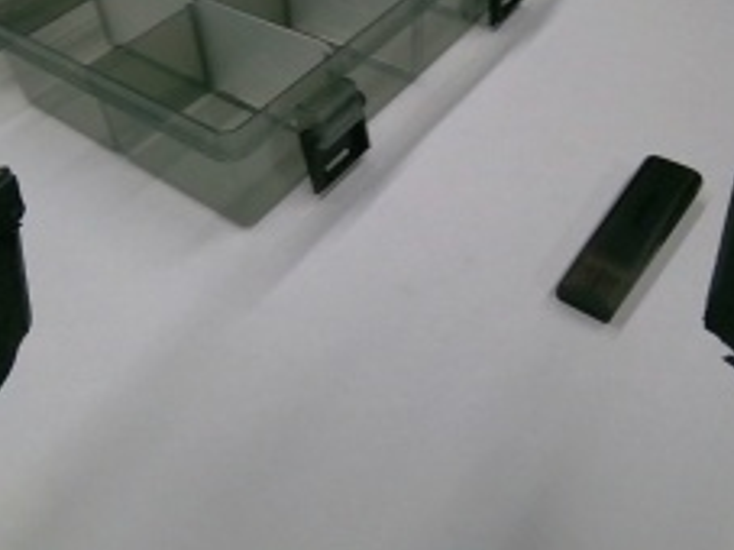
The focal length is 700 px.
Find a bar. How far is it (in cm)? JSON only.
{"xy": [632, 237], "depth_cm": 20.0}
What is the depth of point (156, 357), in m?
0.194
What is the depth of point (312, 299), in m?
0.204
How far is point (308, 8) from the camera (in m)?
0.286
